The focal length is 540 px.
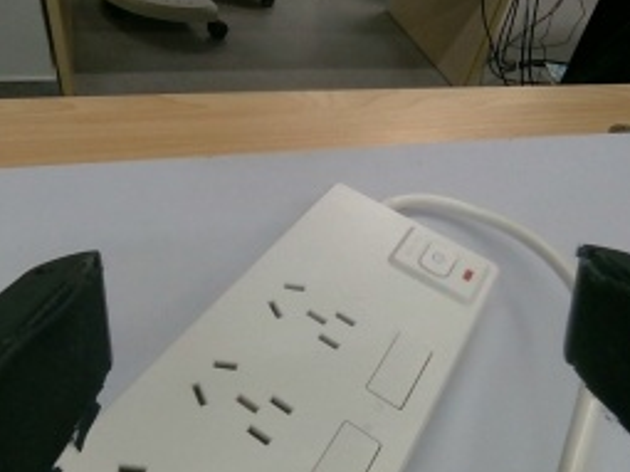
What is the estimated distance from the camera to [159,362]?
0.18m

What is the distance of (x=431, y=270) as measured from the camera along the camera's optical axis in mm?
227

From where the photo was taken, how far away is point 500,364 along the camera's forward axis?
0.23 meters

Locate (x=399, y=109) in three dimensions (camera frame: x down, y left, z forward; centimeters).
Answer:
(-9.4, -6.2, 40.7)

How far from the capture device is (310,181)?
295 mm

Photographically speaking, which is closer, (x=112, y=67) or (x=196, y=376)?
(x=196, y=376)

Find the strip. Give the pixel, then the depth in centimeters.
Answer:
(277,401), 17.4 centimeters

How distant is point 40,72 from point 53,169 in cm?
115.6

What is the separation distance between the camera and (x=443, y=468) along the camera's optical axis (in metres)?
0.20

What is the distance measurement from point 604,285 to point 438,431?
0.443ft

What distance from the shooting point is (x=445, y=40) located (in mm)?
1789

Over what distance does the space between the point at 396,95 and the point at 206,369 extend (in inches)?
12.07

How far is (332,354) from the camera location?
19.0 cm

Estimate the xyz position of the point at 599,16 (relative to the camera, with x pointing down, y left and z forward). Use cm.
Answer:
(-56.1, -72.2, 141.1)

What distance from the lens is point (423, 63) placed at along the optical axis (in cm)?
185.3

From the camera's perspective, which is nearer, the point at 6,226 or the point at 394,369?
the point at 394,369

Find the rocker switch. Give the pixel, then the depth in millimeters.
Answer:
(436, 258), 232 millimeters

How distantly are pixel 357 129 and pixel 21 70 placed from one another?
1147mm

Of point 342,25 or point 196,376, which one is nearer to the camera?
point 196,376
